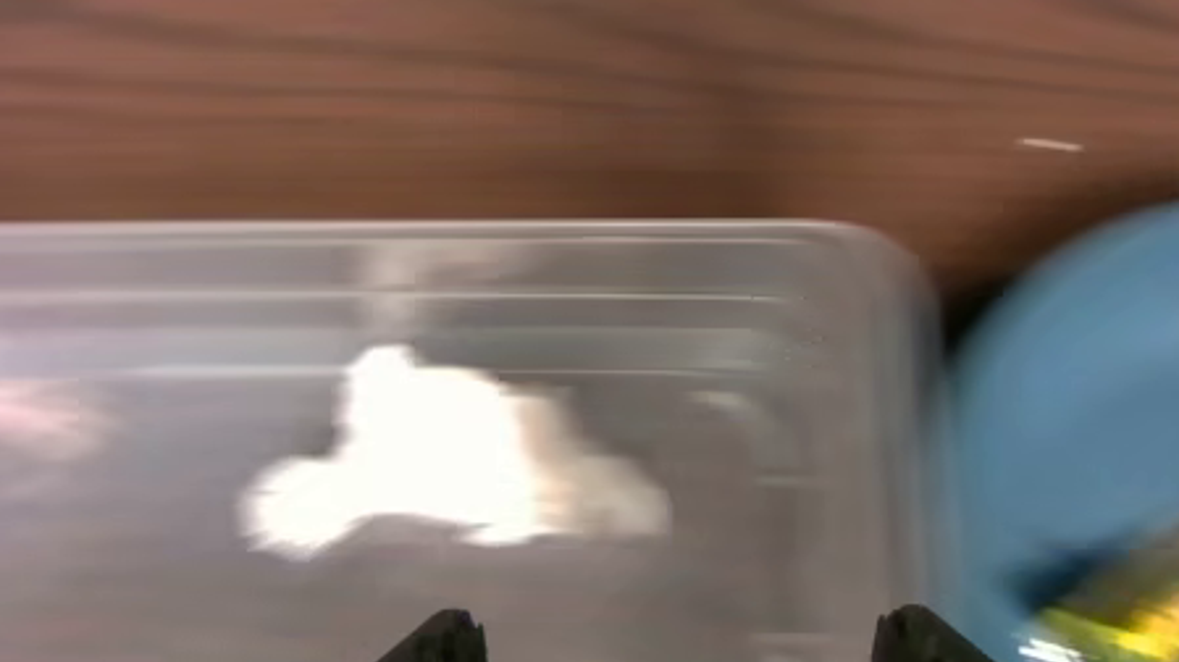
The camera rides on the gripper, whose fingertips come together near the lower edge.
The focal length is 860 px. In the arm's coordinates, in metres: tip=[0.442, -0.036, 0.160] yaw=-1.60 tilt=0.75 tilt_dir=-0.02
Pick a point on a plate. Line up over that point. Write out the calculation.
Plate: pixel (1167, 350)
Going straight down, the gripper lands at: (670, 626)
Gap right in the picture ≈ 0.155 m
Gap up in the picture ≈ 0.084 m
Picture right, in the arm's axes = (cos(yaw), sin(yaw)) = (cos(-1.60), sin(-1.60)) = (-0.029, -1.000)
Picture up, in the arm's axes = (-sin(yaw), cos(yaw)) = (1.000, -0.029)
Move = gap right × picture right + gap up × picture up = 0.155 × (-0.029, -1.000) + 0.084 × (1.000, -0.029) = (0.080, -0.157) m
Target = tip + move = (0.442, -0.036) + (0.080, -0.157) = (0.522, -0.193) m
Length of the move = √(0.080² + (-0.157)²) = 0.176 m
Lined up before the move (within 0.02 m)? 0.176 ≥ 0.02, so no
